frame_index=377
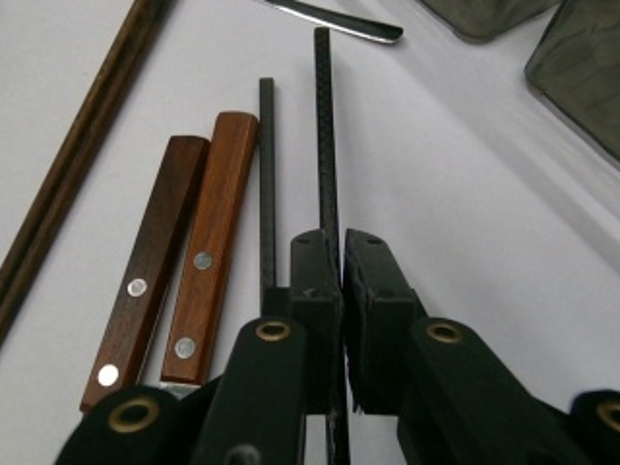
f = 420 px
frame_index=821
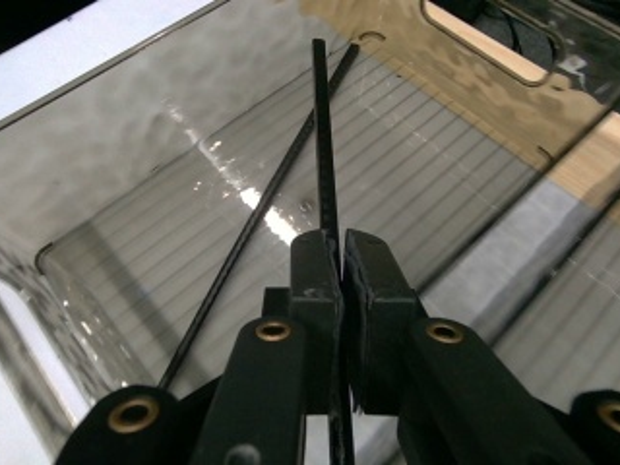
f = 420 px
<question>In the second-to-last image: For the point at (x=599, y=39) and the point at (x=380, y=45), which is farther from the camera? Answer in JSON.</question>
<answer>{"value": "point at (x=380, y=45)"}</answer>
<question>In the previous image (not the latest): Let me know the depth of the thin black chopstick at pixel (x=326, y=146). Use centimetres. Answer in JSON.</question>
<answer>{"value_cm": 14.2}</answer>
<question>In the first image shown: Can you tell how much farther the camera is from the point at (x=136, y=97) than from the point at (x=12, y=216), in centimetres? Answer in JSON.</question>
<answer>{"value_cm": 2.4}</answer>
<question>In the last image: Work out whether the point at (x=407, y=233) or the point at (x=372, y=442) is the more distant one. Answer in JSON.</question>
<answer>{"value": "point at (x=407, y=233)"}</answer>
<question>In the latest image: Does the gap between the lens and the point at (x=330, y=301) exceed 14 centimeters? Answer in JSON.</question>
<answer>{"value": false}</answer>
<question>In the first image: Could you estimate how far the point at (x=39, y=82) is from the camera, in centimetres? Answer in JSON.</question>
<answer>{"value_cm": 18.5}</answer>
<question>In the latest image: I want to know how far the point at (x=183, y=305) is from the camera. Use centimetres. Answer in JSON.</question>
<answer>{"value_cm": 20.5}</answer>
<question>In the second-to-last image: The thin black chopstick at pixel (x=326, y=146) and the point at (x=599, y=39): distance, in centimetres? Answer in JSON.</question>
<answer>{"value_cm": 9.1}</answer>
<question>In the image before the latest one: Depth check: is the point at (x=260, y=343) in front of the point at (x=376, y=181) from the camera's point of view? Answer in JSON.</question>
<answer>{"value": true}</answer>
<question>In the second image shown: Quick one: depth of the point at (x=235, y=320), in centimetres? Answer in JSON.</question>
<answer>{"value_cm": 20.1}</answer>
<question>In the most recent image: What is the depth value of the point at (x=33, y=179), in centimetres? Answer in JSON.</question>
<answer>{"value_cm": 18.5}</answer>
